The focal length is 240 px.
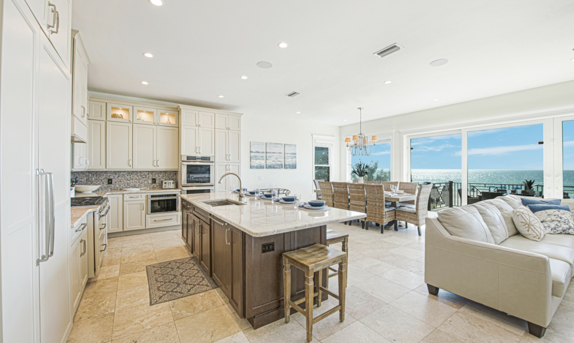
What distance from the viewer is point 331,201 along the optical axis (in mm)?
5562

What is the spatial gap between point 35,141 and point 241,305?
5.42ft

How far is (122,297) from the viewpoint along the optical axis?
2.38 meters

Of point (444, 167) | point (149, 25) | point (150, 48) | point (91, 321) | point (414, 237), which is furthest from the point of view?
point (444, 167)

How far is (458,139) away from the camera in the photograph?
5.66 meters

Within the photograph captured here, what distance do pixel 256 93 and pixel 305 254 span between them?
12.1 ft

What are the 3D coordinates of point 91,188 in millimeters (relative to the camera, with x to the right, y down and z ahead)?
(-3240, 286, 4020)

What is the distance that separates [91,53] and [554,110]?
7216mm

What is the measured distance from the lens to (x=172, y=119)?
17.3 feet

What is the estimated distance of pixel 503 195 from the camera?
450 cm

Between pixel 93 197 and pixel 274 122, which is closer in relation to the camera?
pixel 93 197

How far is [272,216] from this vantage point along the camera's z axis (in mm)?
2059

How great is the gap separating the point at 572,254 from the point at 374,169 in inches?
212

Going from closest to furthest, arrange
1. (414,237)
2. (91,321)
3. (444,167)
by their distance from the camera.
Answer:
(91,321) < (414,237) < (444,167)

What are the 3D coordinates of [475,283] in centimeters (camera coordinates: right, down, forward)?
(163, 97, 211)

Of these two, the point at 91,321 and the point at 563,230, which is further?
the point at 563,230

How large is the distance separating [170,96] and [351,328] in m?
4.96

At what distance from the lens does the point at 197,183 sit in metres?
5.23

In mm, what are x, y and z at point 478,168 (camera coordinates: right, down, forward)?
(4210, -68, 5328)

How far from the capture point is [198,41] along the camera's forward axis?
2.81m

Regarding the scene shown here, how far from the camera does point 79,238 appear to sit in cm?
212

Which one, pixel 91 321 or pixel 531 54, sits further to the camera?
pixel 531 54

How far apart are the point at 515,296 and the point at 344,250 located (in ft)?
4.44
